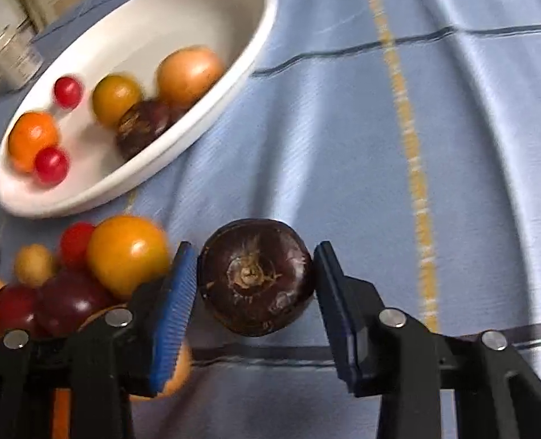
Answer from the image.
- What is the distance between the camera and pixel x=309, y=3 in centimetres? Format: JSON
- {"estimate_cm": 22.5}
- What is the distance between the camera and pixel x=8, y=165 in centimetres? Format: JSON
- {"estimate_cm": 22.1}
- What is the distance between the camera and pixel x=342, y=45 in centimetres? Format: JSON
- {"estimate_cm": 19.0}
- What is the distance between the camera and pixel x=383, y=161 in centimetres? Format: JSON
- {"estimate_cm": 14.7}
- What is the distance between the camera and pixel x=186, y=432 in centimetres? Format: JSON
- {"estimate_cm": 11.9}
